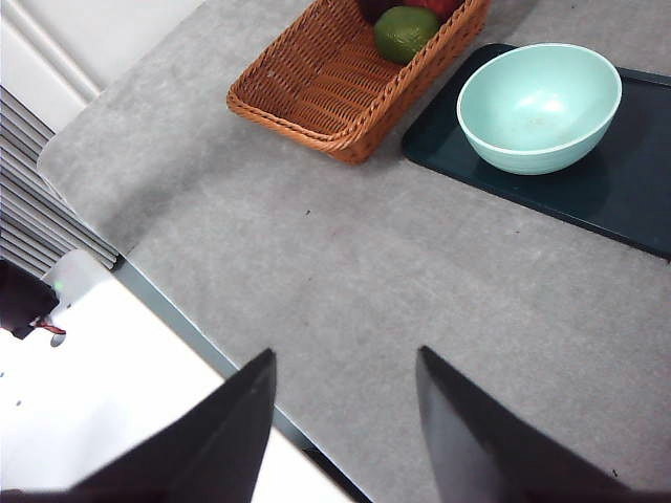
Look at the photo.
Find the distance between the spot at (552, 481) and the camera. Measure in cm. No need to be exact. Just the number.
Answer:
7
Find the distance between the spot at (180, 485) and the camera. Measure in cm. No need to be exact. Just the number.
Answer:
7
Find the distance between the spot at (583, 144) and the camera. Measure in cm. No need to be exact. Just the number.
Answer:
34
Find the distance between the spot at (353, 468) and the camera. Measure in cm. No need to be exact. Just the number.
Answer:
33
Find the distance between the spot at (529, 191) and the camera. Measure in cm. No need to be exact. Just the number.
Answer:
39
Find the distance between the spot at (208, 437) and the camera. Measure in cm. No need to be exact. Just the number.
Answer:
8
